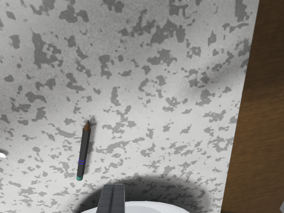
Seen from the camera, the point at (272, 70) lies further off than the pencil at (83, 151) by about 0.885m.
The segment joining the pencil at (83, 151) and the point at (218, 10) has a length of 0.178m.
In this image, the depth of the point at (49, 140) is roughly 0.169m.
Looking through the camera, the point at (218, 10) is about 0.122m away.
